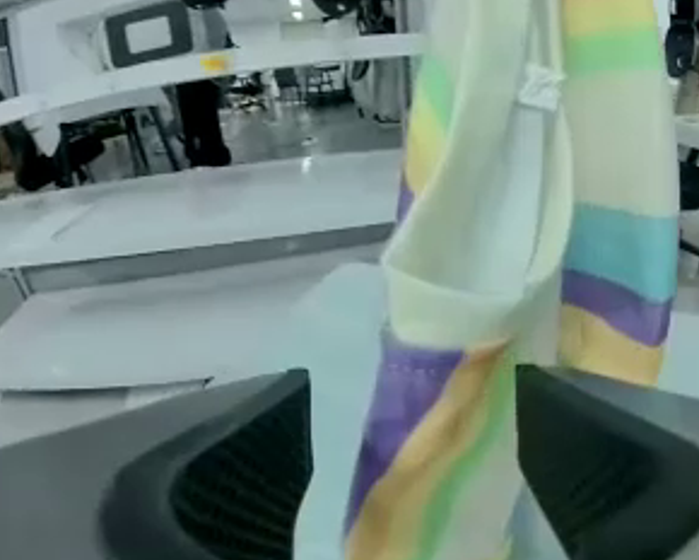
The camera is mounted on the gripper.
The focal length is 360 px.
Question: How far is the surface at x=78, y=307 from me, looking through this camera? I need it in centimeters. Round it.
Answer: About 146 centimeters

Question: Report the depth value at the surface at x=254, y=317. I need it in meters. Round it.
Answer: About 1.32 meters

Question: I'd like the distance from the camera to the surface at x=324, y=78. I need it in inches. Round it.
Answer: About 194 inches

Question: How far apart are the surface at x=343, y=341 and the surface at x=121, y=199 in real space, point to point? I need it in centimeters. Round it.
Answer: About 108 centimeters

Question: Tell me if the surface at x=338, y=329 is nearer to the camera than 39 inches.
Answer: Yes

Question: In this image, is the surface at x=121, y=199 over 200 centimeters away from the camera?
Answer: No

